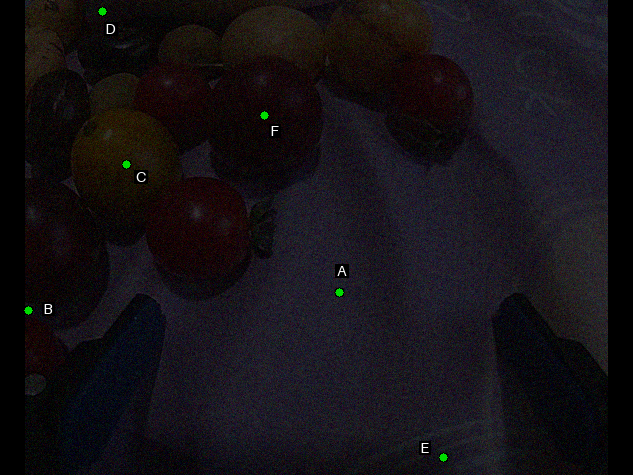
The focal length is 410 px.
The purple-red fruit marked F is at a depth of 11.8 cm.
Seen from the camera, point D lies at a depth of 20.7 cm.
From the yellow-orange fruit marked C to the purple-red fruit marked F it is 4.5 cm.
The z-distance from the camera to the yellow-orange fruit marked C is 11.0 cm.
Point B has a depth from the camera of 11.5 cm.
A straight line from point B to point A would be 10.8 cm long.
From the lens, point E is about 9.5 cm away.
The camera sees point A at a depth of 12.1 cm.
